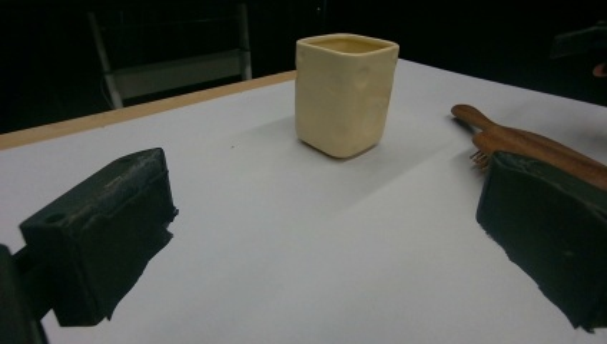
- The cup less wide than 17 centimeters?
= Yes
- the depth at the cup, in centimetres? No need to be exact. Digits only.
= 27
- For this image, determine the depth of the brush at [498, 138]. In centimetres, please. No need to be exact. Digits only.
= 30
